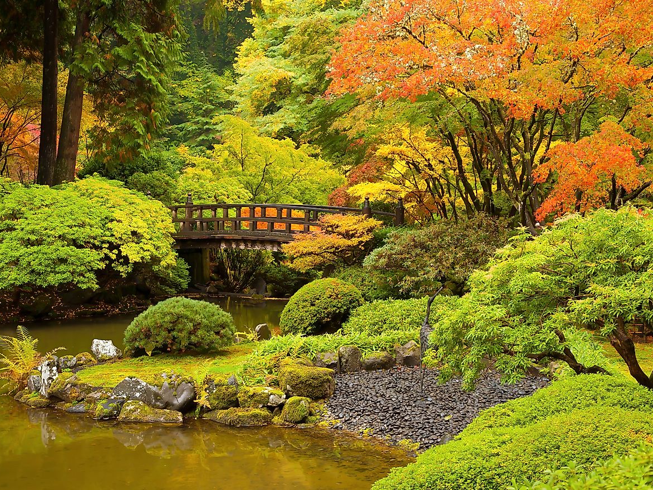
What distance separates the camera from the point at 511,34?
10.3 metres

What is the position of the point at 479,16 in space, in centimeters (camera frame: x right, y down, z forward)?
(254, -381, 1062)

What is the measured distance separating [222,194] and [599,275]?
58.8 ft

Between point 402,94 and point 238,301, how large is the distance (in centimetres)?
1179

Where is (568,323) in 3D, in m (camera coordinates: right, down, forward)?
(1.91, 0.62, 5.00)

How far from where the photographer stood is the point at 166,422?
27.8 feet

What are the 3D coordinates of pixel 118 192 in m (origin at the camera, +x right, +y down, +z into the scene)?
(-5.71, -1.43, 17.75)

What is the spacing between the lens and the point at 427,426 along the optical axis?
7.68 meters

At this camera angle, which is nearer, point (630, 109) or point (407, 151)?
point (630, 109)

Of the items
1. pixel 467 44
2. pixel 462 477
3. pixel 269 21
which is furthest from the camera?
pixel 269 21

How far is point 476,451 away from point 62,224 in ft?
46.6

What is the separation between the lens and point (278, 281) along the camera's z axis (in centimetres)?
2239

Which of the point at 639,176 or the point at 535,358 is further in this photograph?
the point at 639,176

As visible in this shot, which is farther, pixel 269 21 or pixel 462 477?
pixel 269 21

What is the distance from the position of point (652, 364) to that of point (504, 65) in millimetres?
5196

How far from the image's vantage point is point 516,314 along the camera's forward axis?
211 inches

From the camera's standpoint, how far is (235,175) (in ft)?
75.1

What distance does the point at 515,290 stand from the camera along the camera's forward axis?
5157 mm

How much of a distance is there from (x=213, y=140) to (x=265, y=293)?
12414mm

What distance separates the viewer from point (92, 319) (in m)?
16.9

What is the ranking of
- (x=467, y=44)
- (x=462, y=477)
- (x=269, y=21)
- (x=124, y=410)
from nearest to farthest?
1. (x=462, y=477)
2. (x=124, y=410)
3. (x=467, y=44)
4. (x=269, y=21)

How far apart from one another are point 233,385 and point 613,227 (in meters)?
5.69

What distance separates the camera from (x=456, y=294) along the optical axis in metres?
13.1
